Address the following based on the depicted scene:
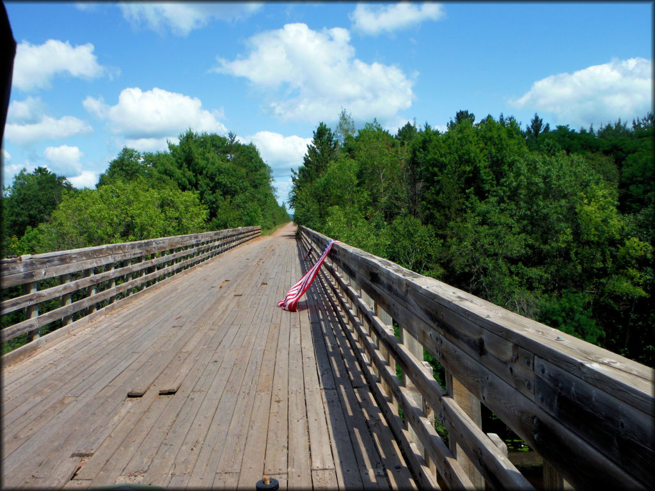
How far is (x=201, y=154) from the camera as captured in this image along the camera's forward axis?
3859 cm

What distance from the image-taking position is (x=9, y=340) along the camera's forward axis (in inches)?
190

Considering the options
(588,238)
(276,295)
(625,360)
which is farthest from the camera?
(588,238)

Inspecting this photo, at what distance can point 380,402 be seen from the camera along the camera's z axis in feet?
11.7

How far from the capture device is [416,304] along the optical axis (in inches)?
103

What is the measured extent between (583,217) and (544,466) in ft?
131

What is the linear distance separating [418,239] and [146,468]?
3927 cm

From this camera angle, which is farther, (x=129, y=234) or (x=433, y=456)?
(x=129, y=234)

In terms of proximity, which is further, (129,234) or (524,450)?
(524,450)

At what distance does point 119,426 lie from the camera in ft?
10.9

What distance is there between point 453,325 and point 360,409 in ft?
6.05

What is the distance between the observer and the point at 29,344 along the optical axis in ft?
16.7

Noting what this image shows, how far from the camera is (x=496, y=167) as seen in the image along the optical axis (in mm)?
49562

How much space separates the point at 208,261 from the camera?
51.8ft

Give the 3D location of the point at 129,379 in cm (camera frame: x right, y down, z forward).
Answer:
(-181, 123, 431)

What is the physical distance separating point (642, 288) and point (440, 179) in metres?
19.3

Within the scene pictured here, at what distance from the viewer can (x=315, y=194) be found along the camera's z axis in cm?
3831

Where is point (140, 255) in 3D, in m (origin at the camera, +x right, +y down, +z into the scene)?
(-3.60, 0.19, 9.06)

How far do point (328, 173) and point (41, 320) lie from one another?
124ft

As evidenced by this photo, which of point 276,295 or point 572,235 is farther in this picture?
point 572,235

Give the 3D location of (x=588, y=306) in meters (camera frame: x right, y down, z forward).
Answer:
(19.29, 4.52, 34.81)

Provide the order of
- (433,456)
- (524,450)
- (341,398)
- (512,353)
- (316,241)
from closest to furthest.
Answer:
(512,353), (433,456), (341,398), (316,241), (524,450)

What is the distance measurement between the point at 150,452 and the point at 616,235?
39.1 metres
